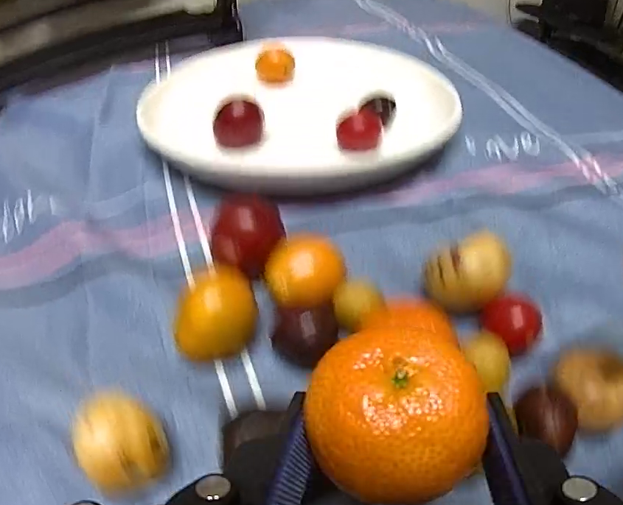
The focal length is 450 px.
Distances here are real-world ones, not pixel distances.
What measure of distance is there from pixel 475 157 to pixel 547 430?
239 mm

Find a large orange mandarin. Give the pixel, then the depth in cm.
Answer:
(397,417), 9.0 cm

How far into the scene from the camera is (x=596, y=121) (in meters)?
0.39

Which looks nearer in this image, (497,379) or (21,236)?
(497,379)

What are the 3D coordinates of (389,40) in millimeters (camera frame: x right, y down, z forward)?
(84, -257, 499)

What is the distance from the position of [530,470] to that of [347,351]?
0.05 m

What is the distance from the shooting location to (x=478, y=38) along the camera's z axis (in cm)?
52.6

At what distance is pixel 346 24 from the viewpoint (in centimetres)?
53.9

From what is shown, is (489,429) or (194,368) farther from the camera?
(194,368)

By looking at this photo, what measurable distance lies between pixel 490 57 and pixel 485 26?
141mm

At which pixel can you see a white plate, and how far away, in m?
[416,151], 0.272 m

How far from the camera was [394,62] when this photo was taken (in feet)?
1.32

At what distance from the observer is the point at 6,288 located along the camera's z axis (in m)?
0.23

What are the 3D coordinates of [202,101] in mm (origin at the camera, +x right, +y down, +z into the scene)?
(-100, -132, 379)

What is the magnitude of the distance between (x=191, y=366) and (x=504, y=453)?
0.16m

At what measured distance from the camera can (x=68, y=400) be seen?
0.18 meters

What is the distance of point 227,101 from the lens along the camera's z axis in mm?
306

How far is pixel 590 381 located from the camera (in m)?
0.16

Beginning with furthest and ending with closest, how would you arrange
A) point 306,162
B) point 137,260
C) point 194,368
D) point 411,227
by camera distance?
point 306,162 → point 411,227 → point 137,260 → point 194,368
